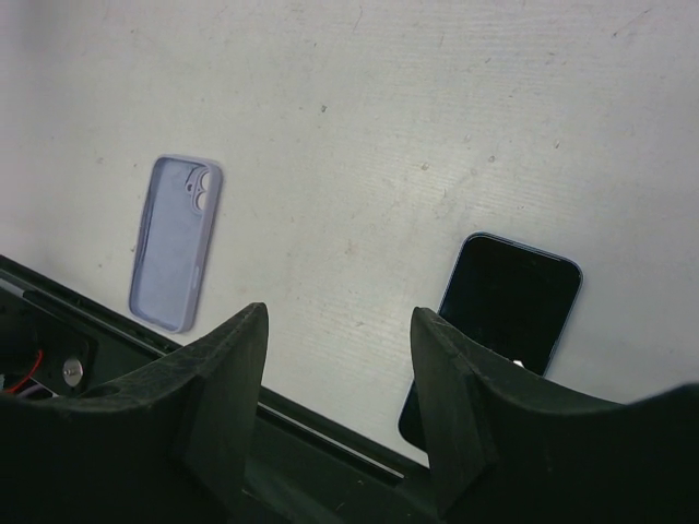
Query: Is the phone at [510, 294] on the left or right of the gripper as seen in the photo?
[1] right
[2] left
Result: 1
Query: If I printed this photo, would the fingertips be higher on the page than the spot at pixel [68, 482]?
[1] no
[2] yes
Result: 2
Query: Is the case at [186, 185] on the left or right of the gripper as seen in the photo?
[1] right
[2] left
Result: 2
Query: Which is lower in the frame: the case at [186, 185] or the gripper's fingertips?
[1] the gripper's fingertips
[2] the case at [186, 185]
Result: 1
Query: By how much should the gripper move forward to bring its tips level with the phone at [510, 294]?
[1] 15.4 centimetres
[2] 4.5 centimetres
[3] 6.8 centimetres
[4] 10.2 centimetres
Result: 3
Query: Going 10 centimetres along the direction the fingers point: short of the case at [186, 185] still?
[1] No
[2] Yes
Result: 2
